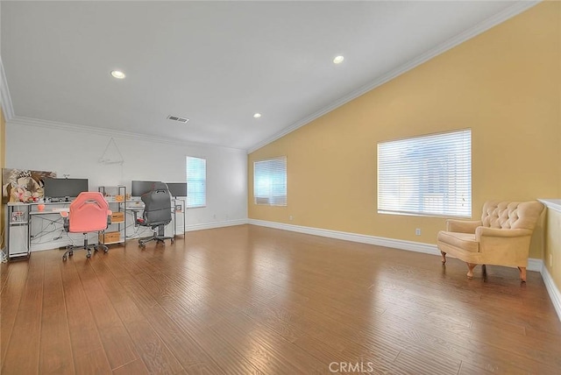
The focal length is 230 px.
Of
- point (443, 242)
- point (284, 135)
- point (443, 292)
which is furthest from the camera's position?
point (284, 135)

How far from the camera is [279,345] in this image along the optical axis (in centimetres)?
171

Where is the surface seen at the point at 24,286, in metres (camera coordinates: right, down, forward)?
(-3.04, 1.18, 2.79)

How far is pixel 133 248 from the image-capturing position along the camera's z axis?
4719mm

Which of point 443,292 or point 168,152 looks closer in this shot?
point 443,292

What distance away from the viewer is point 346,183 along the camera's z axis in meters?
5.33

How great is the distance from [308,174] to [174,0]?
4.42 m

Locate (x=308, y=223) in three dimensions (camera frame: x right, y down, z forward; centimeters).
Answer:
(72, 95, 616)

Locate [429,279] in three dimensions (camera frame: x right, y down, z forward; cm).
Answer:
(193, 118, 302)

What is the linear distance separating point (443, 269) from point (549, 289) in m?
1.00

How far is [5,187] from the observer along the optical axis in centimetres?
407

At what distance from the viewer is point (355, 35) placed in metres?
3.39

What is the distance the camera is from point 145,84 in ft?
12.7

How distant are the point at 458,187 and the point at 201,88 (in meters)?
4.75

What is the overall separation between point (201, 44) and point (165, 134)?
340 cm

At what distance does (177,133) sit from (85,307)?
180 inches

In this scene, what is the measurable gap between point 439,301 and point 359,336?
117 centimetres

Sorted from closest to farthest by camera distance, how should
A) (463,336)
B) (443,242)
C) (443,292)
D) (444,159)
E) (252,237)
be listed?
(463,336) < (443,292) < (443,242) < (444,159) < (252,237)

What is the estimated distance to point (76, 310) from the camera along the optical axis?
2238 millimetres

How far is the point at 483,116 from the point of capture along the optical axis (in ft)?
12.1

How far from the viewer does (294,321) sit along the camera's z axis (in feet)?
6.66

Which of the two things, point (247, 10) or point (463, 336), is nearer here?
point (463, 336)

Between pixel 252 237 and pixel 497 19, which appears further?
pixel 252 237
